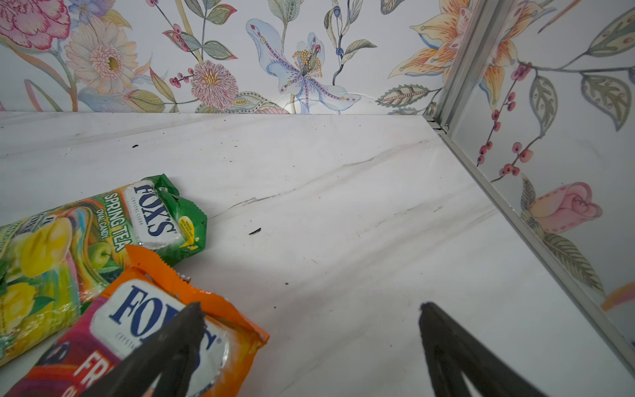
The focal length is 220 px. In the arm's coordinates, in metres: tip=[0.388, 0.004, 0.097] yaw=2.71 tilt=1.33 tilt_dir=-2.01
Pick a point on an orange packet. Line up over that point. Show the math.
Orange packet: at (144, 298)
Where the gripper would land: (308, 371)
Error right in the picture ≈ -0.102 m
Error up in the picture ≈ 0.023 m
Picture right, in the arm's axes = (cos(yaw), sin(yaw)) = (cos(2.71), sin(2.71)) = (-0.908, 0.418)
Picture up, in the arm's axes = (-sin(yaw), cos(yaw)) = (-0.418, -0.908)
Move = error right × picture right + error up × picture up = -0.102 × (-0.908, 0.418) + 0.023 × (-0.418, -0.908) = (0.083, -0.064) m
New position = tip + move = (0.388, 0.004) + (0.083, -0.064) = (0.471, -0.060) m
Length of the move = √(0.083² + (-0.064)²) = 0.105 m
Lined up before the move (within 0.02 m)? 0.105 ≥ 0.02, so no
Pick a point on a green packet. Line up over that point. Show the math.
Green packet: at (64, 257)
Where the gripper would land: (308, 371)
Error right in the picture ≈ -0.191 m
Error up in the picture ≈ 0.058 m
Picture right, in the arm's axes = (cos(yaw), sin(yaw)) = (cos(2.71), sin(2.71)) = (-0.908, 0.418)
Picture up, in the arm's axes = (-sin(yaw), cos(yaw)) = (-0.418, -0.908)
Move = error right × picture right + error up × picture up = -0.191 × (-0.908, 0.418) + 0.058 × (-0.418, -0.908) = (0.149, -0.133) m
New position = tip + move = (0.388, 0.004) + (0.149, -0.133) = (0.537, -0.129) m
Length of the move = √(0.149² + (-0.133)²) = 0.200 m
Lined up before the move (within 0.02 m)? 0.200 ≥ 0.02, so no
